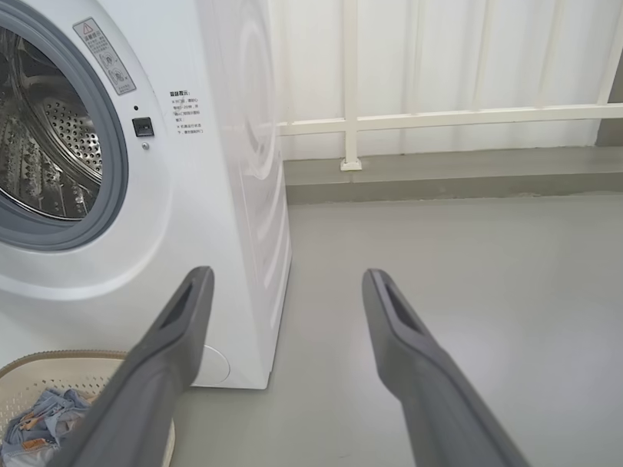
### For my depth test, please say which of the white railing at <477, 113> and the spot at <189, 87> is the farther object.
The more distant is the white railing at <477, 113>.

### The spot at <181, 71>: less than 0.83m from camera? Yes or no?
Yes.

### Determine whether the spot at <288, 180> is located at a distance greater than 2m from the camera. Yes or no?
No.

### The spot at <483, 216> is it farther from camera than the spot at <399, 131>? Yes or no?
No.

